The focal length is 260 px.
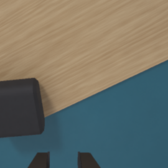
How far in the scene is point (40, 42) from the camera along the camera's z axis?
0.171m

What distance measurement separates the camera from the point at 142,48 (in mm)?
178

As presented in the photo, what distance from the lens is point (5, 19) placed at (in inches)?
6.43

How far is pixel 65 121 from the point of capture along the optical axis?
0.650ft

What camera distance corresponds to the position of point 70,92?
0.613ft

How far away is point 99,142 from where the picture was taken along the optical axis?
208 mm
